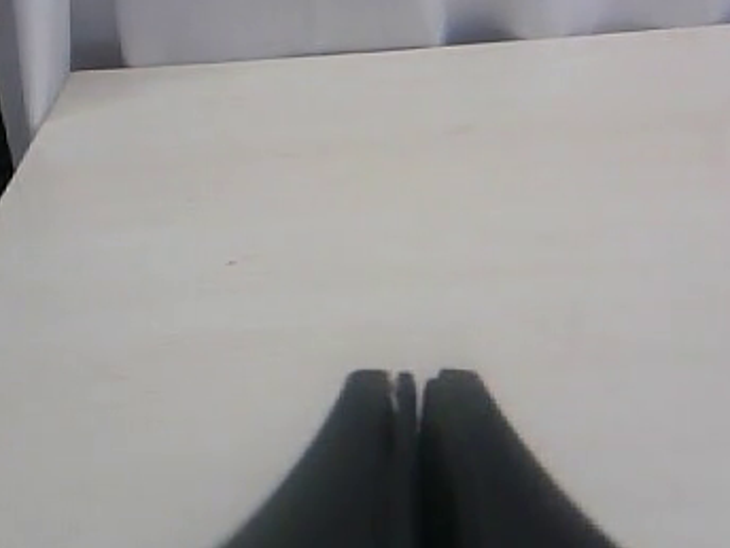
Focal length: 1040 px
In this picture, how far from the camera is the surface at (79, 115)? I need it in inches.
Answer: About 25 in
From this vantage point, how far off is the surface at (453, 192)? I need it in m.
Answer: About 0.52 m
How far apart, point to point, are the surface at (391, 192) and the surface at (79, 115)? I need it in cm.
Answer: About 22 cm
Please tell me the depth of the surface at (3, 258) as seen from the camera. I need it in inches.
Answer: About 20 in
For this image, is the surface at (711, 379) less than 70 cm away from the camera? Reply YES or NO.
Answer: YES
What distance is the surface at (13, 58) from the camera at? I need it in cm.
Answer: About 64 cm
